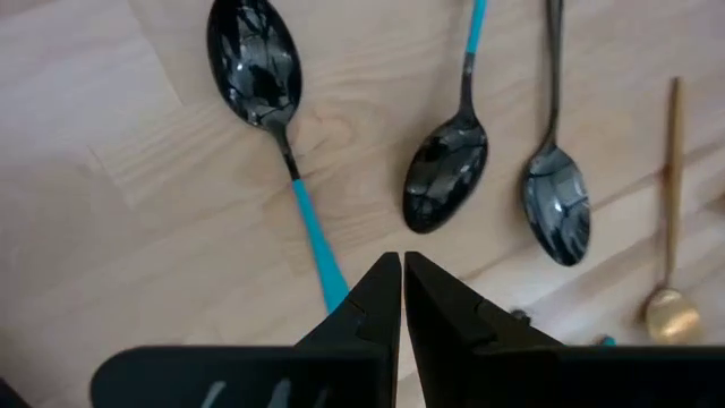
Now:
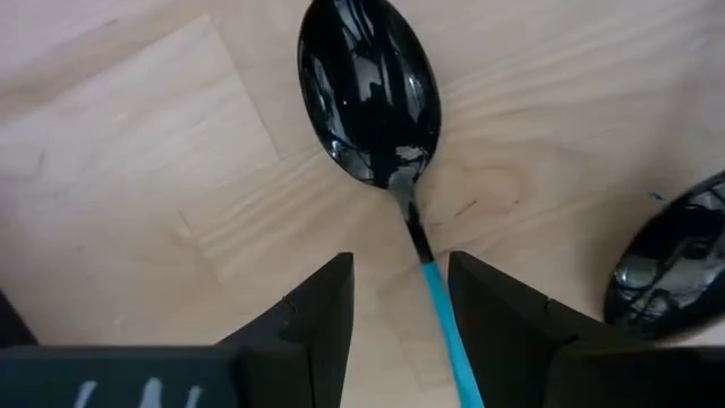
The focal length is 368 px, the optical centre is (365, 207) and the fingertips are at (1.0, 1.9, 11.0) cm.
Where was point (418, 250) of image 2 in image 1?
[291, 174]
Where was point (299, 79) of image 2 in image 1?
[207, 48]
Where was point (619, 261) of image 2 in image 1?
[406, 178]
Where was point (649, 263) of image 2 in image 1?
[422, 179]
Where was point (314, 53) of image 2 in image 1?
[222, 32]
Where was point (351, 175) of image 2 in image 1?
[242, 119]
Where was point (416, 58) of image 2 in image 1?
[287, 41]
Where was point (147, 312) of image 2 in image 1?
[53, 239]
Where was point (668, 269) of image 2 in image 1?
[432, 182]
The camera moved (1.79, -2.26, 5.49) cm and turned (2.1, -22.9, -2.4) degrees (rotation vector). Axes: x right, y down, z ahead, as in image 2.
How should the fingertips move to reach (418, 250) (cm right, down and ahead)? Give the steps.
Same point in image 1: (291, 174)
Lens distortion: small
Corrected for the turn = (291, 174) rotated by (-2.1, 22.9, 2.4) degrees = (441, 188)
Shift in y = 188 - 250 = -62 px
Pixels from centre = 188 - 207 = -19 px
Depth = (focal length * move down - pixels from centre * move ahead) / shift = (368 * (-2.26) - (-19) * 5.49) / (-62) = (-831.68 - (-104.31)) / (-62) = -727.37 / (-62) = 11.7 cm
Right of the camera = (x - centre x) * depth / focal length = (418 - 365) * 11.7 / 368 = 1.7 cm
Down from the camera = (y - centre y) * depth / focal length = (250 - 207) * 11.7 / 368 = 1.4 cm
From the fingertips = (right, down, depth) - fingertips = (1.7, 1.4, 11.7) - (1.0, 1.9, 11.0) = (0.7, -0.5, 0.7) cm
Is that point where the fingertips would close? maybe
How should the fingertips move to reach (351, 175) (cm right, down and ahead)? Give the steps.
Same point in image 1: (242, 119)
Lens distortion: small
Corrected for the turn = (242, 119) rotated by (-2.1, 22.9, 2.4) degrees = (397, 135)
Shift in x = 397 - 351 = 46 px
Pixels from centre = 397 - 365 = 32 px
Depth = (focal length * move right - pixels from centre * move ahead) / shift = (368 * 1.79 - 32 * 5.49) / 46 = (658.72 - 175.68) / 46 = 483.04 / 46 = 10.5 cm
Right of the camera = (x - centre x) * depth / focal length = (351 - 365) * 10.5 / 368 = -0.4 cm
Down from the camera = (y - centre y) * depth / focal length = (175 - 207) * 10.5 / 368 = -0.9 cm
From the fingertips = (right, down, depth) - fingertips = (-0.4, -0.9, 10.5) - (1.0, 1.9, 11.0) = (-1.4, -2.8, -0.5) cm
Is that point where the fingertips would close? no
